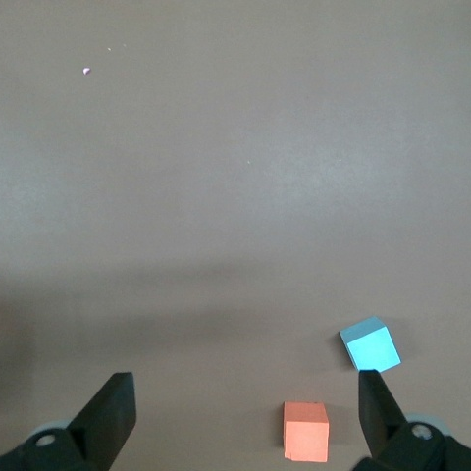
1. how should u move the fingers to reach the orange block at pixel x=306, y=424 (side, height, depth)
(in millimeters)
62 to the right, 253 down, 353 forward
2. From the wrist camera, does the cyan cube at pixel x=367, y=340 show up left or right of the gripper?
right
3. How much approach distance remains between the fingertips and the cyan cube at pixel x=367, y=340? (in millimeters)
357
